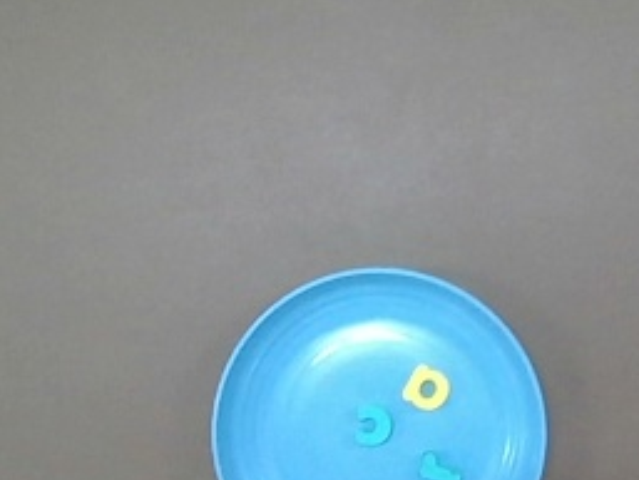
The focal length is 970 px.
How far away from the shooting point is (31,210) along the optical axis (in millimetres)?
609

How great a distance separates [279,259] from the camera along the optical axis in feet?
1.952

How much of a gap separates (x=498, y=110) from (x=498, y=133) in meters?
0.013

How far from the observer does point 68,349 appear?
0.601m

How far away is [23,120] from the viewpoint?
0.613 metres

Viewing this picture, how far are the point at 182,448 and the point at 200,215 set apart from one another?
14.3 centimetres

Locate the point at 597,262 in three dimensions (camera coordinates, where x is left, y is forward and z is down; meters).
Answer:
(-0.170, 0.580, 0.014)

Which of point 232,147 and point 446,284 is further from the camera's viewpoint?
point 232,147

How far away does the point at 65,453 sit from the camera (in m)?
0.597

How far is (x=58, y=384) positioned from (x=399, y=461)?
0.214m

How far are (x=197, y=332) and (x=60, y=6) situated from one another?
212mm

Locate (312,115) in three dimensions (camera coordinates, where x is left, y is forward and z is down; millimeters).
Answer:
(3, 599, -73)

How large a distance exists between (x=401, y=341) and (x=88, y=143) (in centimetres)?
22.5

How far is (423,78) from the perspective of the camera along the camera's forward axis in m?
0.595

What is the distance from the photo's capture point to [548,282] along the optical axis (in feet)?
1.907

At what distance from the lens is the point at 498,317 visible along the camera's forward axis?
582mm

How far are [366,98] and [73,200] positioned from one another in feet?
0.618

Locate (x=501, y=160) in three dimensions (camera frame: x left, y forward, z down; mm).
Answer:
(-111, 589, -47)

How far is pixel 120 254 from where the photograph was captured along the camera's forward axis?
60.3cm
